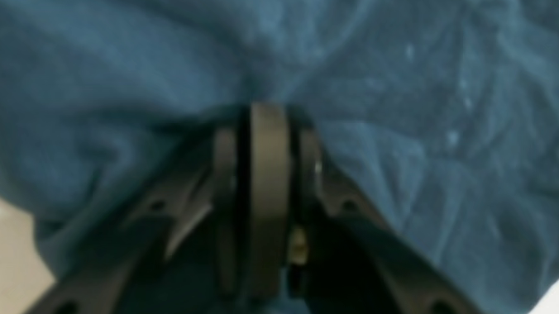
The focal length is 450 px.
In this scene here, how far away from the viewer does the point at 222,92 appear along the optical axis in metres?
0.12

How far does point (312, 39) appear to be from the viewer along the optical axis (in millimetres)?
124

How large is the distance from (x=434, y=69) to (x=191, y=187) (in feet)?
0.28

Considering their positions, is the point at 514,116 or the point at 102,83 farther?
the point at 514,116

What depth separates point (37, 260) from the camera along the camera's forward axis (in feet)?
0.33

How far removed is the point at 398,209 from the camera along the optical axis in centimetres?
13.3

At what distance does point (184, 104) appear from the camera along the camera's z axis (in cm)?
11.0

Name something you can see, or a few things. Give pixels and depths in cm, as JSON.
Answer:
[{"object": "shirt", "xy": [251, 7], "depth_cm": 11.6}]

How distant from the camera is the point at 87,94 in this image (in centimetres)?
10.0

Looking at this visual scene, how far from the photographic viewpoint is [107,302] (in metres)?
0.06

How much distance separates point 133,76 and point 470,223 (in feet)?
0.35

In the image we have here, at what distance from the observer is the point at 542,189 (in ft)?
0.49

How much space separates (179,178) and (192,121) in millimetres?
24

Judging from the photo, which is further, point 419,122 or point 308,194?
point 419,122

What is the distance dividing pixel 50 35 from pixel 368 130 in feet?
0.28

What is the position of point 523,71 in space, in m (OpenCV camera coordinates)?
(0.078, -0.028, 0.149)

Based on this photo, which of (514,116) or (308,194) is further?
(514,116)

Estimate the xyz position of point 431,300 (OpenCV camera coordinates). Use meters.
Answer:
(0.021, 0.020, 0.065)
